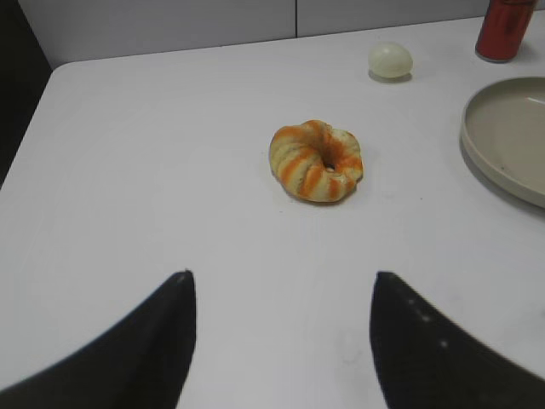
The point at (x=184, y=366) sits 4.3 inches from the camera.
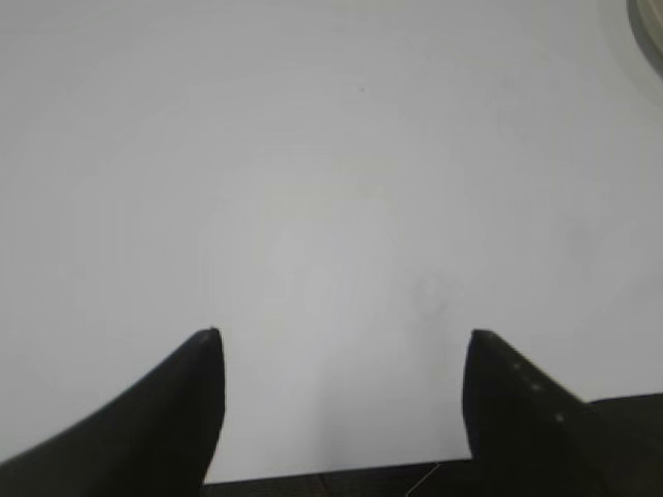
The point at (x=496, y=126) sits 13.9 inches from the camera.
